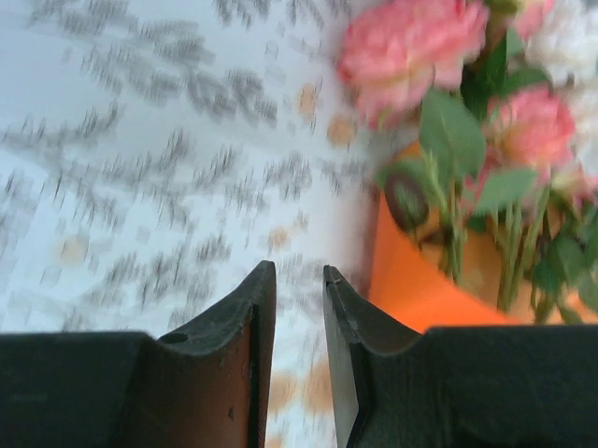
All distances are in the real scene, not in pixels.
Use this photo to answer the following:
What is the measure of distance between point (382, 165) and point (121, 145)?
0.146 meters

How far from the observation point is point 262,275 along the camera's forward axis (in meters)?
0.127

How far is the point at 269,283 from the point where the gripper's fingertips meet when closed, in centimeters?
2.3

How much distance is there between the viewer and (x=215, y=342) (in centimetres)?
7.2

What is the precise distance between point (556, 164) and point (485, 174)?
0.065 meters

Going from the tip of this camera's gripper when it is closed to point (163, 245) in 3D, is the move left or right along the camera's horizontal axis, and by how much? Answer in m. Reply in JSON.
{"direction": "left", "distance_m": 0.063}

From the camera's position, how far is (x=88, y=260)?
159 millimetres

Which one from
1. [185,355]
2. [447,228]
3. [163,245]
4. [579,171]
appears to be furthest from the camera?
[579,171]

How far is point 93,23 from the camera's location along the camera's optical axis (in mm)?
143

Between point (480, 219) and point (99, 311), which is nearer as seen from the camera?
point (99, 311)

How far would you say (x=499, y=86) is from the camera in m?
0.190

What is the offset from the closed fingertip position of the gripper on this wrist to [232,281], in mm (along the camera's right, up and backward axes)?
(-35, -11, -44)

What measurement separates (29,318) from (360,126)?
188 millimetres

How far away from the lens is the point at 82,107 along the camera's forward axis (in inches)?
5.77

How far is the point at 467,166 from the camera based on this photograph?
0.174 metres

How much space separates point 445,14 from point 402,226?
10.0 cm

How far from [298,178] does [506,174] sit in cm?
10.9

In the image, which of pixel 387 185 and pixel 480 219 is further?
pixel 480 219

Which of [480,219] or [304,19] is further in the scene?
[480,219]

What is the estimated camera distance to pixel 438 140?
0.171m

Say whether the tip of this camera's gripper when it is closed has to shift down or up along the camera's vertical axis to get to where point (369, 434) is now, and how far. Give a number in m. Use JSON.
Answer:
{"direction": "down", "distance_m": 0.019}

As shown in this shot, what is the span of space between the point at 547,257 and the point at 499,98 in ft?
0.496

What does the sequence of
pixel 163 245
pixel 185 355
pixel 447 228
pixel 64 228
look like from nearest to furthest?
pixel 185 355, pixel 64 228, pixel 163 245, pixel 447 228

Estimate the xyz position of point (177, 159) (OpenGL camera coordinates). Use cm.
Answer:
(-5.4, 3.0, -16.8)

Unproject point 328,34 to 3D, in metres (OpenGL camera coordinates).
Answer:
(0.017, 0.100, -0.191)

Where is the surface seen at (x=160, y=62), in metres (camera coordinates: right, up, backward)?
(-0.058, 0.070, -0.157)

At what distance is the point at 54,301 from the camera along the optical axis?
156mm
